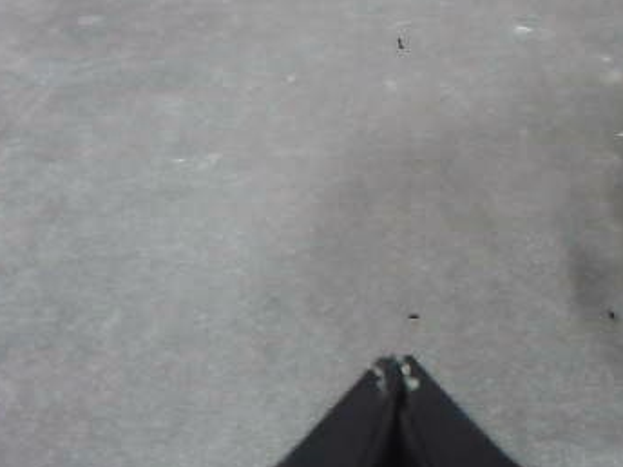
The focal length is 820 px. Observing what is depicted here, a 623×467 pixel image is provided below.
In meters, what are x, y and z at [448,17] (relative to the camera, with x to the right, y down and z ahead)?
(0.088, -0.140, 0.522)

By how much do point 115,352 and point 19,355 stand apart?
0.035m

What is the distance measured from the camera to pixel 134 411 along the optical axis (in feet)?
0.937

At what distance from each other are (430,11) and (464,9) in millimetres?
23

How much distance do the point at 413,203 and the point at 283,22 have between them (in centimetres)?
22.6

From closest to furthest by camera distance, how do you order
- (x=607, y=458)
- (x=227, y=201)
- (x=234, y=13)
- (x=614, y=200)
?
(x=607, y=458) → (x=614, y=200) → (x=227, y=201) → (x=234, y=13)

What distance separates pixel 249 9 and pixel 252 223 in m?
0.246

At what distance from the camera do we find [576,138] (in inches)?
15.44

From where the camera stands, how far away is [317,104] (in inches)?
17.57

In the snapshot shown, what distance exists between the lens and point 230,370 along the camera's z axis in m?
0.295

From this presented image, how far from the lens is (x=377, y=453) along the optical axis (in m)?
0.103

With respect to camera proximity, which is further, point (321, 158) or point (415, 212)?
point (321, 158)

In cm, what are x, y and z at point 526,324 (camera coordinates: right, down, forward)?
(7.8, 3.4, 29.5)

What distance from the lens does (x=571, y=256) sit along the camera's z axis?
32.3cm

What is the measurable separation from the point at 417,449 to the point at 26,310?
26.6 centimetres

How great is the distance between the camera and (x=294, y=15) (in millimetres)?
548

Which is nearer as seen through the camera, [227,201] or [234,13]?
[227,201]

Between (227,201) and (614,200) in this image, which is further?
(227,201)

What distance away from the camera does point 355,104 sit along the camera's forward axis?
0.442m

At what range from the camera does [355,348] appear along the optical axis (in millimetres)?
297

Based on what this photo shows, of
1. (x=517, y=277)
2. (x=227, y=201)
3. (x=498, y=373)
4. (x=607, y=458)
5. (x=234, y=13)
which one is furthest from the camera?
(x=234, y=13)

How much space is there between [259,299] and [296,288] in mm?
15

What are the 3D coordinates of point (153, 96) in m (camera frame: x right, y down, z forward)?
(-0.088, -0.077, 0.471)
